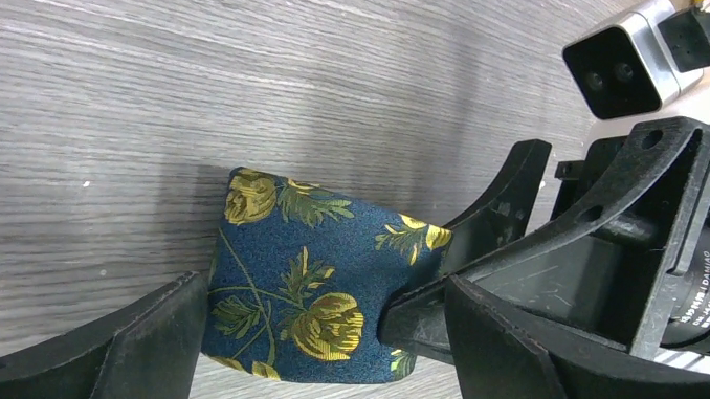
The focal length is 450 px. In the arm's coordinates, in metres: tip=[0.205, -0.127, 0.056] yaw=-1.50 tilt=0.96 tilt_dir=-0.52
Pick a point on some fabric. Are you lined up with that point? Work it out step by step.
Fabric: at (317, 253)
Going straight down, the gripper lands at: (324, 284)
Error right in the picture ~ -0.002 m
Error up in the picture ~ 0.010 m
Picture right, in the arm's axes = (cos(yaw), sin(yaw)) = (cos(-1.50), sin(-1.50)) = (0.071, -0.997)
Picture up, in the arm's axes = (-sin(yaw), cos(yaw)) = (0.997, 0.071)
Move = error right * picture right + error up * picture up = -0.002 * (0.071, -0.997) + 0.010 * (0.997, 0.071) = (0.010, 0.003) m
New position = tip + move = (0.205, -0.127) + (0.010, 0.003) = (0.215, -0.124) m
Distance to move = sqrt(0.010**2 + 0.003**2) = 0.010 m
Lined up (within 0.02 m)? 0.010 < 0.02, so yes
